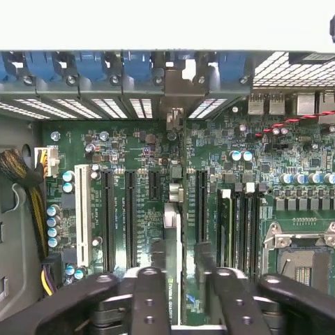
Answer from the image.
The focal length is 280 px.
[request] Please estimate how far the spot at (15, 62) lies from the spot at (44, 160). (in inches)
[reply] About 4.0 inches.
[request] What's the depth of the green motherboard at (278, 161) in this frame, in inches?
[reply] About 9.6 inches.
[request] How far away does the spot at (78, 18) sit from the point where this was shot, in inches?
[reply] About 3.4 inches.
